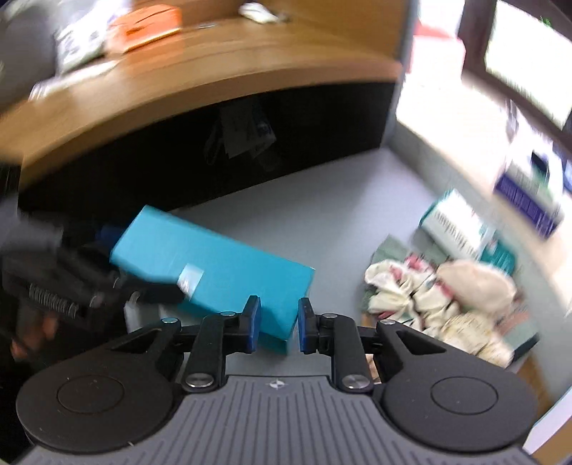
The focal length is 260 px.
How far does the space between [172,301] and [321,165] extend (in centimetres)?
30.8

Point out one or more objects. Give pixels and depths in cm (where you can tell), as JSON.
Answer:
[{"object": "orange box", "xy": [147, 25]}, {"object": "crumpled floral cloth", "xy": [428, 285], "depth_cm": 23.6}]

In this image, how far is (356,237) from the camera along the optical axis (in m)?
0.318

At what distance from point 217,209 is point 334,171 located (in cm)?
18.1

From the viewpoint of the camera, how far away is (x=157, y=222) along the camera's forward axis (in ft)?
0.695

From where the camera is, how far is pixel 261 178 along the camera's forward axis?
0.380 metres

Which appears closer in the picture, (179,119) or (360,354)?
(360,354)

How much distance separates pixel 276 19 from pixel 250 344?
2.218ft

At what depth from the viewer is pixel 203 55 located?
0.964 ft

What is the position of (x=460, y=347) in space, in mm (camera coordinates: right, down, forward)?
(171, 102, 191)

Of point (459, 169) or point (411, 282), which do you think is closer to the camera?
point (411, 282)

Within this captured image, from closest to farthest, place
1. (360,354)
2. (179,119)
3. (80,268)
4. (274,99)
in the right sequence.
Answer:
1. (360,354)
2. (80,268)
3. (179,119)
4. (274,99)

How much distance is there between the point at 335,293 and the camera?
0.906 ft

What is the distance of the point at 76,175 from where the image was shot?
0.746 feet

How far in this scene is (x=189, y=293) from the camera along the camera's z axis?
0.179 m

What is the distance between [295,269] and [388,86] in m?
0.324

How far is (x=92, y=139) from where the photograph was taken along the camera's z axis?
203mm

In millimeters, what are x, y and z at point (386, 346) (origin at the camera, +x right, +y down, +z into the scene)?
(34, 33, 74)
